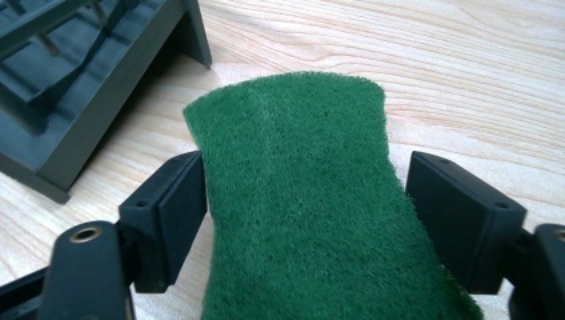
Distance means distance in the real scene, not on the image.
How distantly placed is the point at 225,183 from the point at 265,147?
0.052 ft

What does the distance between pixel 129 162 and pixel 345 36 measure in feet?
0.429

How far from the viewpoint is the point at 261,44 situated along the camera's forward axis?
0.531 feet

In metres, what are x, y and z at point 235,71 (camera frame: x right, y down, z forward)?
(-0.025, -0.046, 0.152)

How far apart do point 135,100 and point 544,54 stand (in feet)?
0.712

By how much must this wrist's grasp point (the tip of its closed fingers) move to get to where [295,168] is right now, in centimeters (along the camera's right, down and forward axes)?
(-0.5, -0.4, -3.1)

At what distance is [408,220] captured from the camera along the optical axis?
0.250ft

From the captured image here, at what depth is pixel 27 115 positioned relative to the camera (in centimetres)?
10.5

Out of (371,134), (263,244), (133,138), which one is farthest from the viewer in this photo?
(133,138)

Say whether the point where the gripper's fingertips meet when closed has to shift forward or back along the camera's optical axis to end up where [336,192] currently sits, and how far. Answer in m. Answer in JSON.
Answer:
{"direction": "back", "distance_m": 0.034}

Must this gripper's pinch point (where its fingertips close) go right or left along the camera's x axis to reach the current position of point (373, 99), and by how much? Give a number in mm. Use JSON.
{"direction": "right", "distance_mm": 23}

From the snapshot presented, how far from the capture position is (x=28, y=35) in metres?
0.080

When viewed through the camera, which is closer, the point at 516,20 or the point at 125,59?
the point at 125,59

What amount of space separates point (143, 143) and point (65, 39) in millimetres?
52

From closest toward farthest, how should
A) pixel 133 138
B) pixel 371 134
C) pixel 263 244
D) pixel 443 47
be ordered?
1. pixel 263 244
2. pixel 371 134
3. pixel 133 138
4. pixel 443 47

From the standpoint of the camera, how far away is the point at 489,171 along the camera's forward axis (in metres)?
0.123

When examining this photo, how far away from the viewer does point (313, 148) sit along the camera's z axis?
9.3 centimetres

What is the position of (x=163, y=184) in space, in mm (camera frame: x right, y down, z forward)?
(-29, 6, 70)

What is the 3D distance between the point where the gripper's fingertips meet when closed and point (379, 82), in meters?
0.071

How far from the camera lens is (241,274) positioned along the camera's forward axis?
0.228ft

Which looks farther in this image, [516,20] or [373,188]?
[516,20]

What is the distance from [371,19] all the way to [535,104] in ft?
0.314

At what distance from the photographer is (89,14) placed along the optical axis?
0.118m

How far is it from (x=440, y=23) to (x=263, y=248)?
0.566 feet

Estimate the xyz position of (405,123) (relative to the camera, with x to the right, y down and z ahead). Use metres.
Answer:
(0.058, -0.017, 0.135)

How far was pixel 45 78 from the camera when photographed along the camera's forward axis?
117mm
